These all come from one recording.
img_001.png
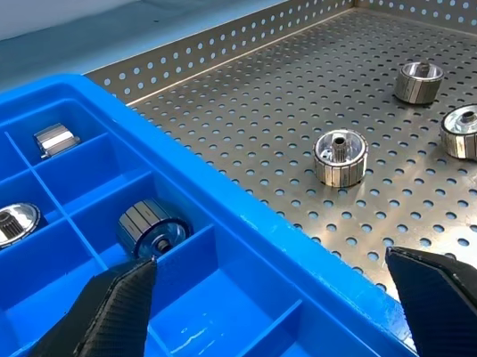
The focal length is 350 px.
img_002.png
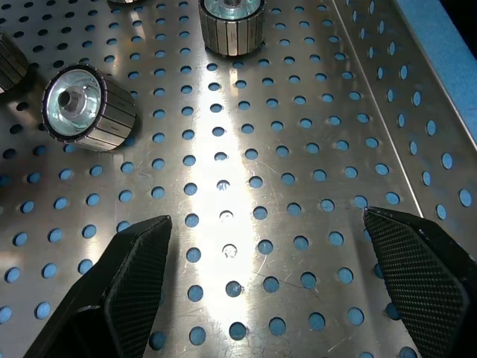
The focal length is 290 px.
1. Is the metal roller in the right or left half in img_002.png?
left
